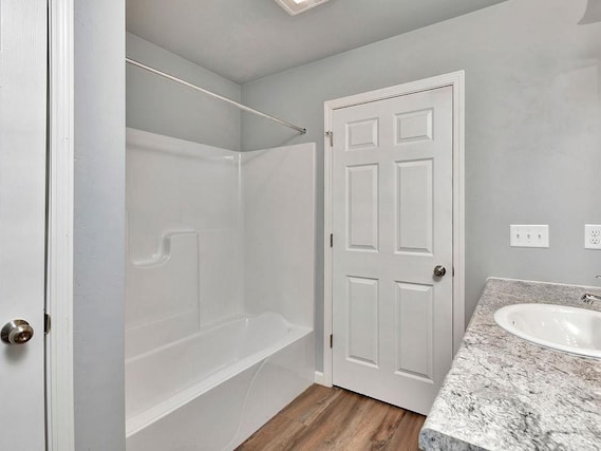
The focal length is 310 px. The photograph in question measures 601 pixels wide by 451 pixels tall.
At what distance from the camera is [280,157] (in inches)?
102

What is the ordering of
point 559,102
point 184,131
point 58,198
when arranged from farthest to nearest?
point 184,131 > point 559,102 > point 58,198

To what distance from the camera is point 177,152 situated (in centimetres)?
233

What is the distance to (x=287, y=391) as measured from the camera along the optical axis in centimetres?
211

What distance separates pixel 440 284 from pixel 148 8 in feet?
7.95

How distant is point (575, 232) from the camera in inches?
64.1

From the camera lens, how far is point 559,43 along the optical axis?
1655 millimetres

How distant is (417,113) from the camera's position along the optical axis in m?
2.02

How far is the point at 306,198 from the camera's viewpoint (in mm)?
2459

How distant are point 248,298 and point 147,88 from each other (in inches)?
71.8

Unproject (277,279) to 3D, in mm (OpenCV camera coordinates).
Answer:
(-194, 452, 2622)

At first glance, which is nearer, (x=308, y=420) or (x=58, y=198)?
(x=58, y=198)

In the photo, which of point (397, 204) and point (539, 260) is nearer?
point (539, 260)

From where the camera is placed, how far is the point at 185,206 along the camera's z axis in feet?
7.86

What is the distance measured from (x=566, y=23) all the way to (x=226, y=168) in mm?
2369

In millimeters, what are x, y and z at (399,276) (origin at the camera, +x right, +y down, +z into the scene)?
(663, 338, 2091)

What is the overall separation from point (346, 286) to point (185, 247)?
4.11 ft

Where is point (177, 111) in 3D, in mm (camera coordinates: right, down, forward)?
(-935, -871, 2379)

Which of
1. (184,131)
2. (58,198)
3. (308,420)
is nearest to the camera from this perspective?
(58,198)

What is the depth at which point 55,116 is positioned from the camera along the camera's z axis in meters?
0.94

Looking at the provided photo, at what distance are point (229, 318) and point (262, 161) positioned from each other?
1.39 meters

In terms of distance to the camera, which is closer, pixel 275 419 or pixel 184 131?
pixel 275 419

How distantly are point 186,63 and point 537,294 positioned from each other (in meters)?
2.72
